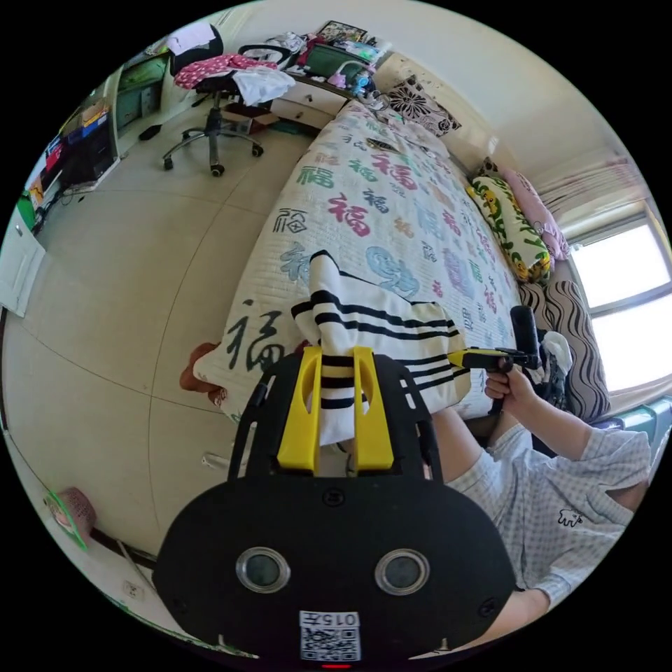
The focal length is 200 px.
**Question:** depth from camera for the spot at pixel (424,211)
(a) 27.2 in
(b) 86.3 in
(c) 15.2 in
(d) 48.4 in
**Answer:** (a) 27.2 in

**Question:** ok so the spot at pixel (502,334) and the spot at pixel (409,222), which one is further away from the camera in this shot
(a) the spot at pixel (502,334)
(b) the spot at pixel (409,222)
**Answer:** (a) the spot at pixel (502,334)

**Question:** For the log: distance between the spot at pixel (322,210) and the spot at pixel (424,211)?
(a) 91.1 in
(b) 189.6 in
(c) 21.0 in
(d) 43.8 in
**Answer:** (c) 21.0 in

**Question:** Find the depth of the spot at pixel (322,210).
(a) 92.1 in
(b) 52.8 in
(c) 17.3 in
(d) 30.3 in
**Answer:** (c) 17.3 in

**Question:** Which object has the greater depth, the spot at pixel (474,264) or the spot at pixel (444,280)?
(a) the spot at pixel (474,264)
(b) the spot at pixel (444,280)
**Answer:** (a) the spot at pixel (474,264)

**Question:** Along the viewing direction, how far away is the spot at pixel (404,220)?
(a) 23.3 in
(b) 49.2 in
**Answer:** (a) 23.3 in

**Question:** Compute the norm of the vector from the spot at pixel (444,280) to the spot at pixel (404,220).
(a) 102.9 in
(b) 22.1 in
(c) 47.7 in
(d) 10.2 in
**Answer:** (d) 10.2 in

